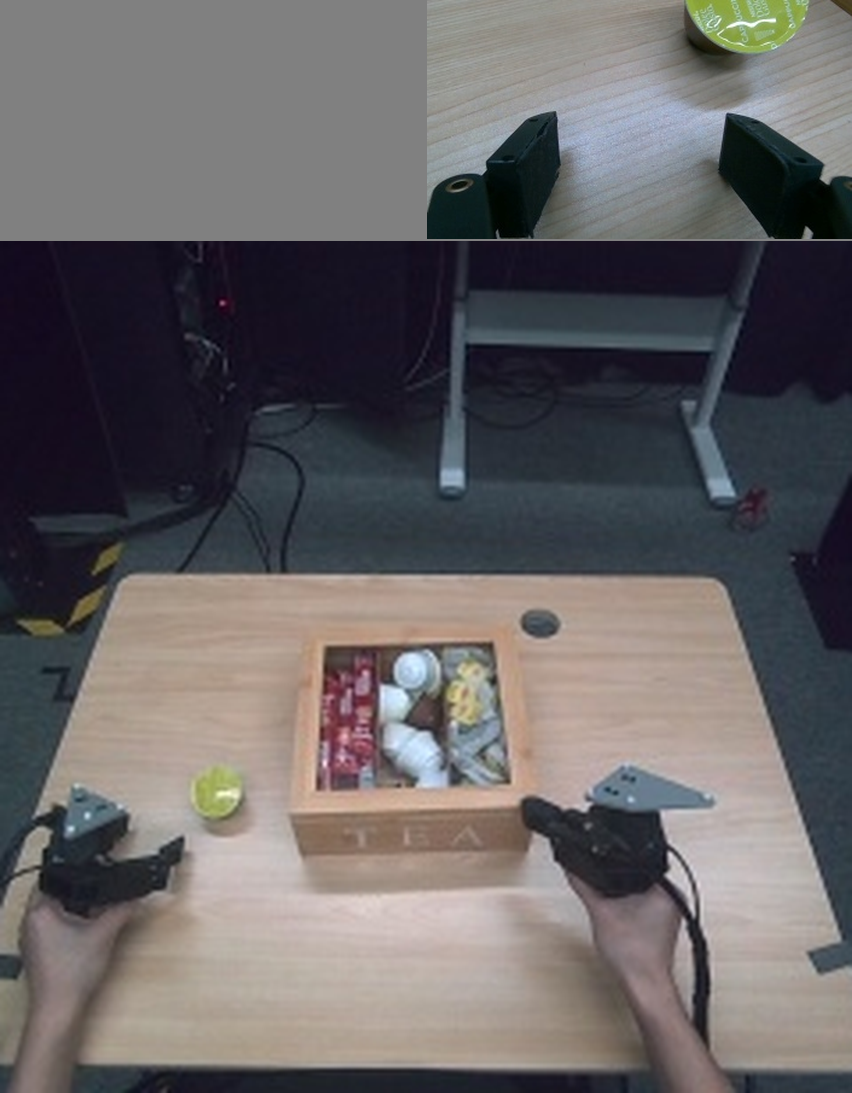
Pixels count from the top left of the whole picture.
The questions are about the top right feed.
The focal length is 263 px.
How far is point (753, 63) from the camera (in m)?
0.14
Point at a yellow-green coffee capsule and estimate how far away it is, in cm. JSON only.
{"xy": [747, 7], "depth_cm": 10.8}
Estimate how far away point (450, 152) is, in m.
0.11
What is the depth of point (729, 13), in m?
0.11
